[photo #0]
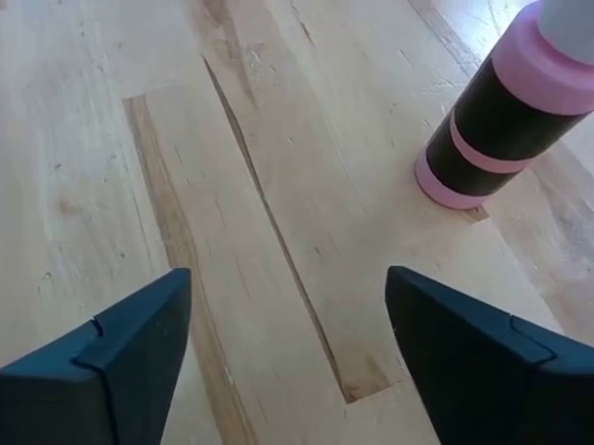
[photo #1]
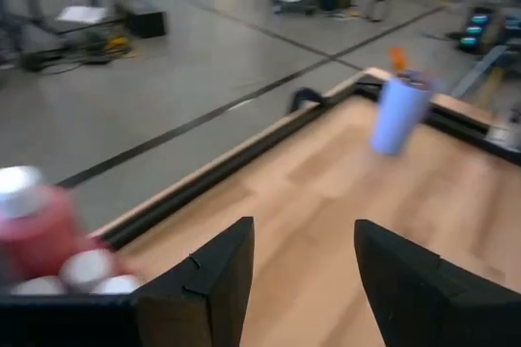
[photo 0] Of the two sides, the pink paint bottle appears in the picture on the right.
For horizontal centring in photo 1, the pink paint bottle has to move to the right.
